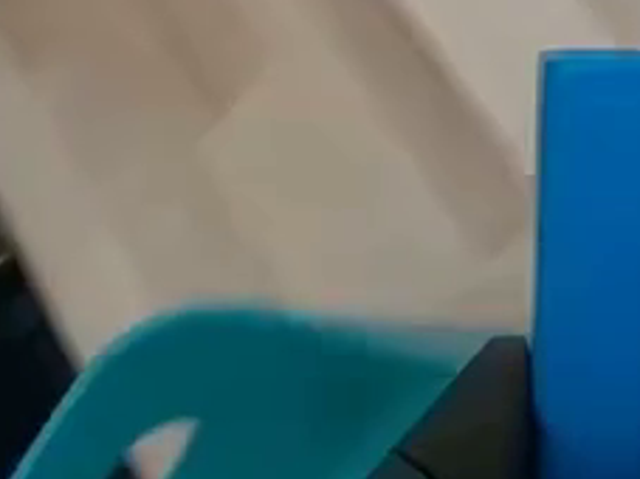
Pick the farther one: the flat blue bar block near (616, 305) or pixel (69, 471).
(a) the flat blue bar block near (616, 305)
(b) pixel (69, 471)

b

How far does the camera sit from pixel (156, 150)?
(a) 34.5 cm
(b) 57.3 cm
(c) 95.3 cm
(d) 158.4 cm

a

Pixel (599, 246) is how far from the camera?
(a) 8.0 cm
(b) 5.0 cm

a

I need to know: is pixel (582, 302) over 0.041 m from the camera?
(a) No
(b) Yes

b

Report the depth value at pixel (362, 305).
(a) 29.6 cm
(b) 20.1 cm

a

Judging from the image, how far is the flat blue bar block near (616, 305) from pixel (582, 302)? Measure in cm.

0.3 cm.

